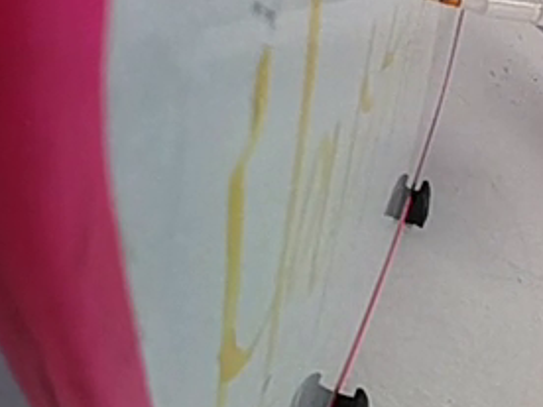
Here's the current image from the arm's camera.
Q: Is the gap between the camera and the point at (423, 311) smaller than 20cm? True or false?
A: False
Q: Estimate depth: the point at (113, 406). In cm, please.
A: 6cm
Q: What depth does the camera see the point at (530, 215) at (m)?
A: 0.50m
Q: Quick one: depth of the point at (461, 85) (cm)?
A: 55cm
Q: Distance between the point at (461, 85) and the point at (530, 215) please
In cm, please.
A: 13cm
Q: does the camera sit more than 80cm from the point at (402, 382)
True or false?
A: False
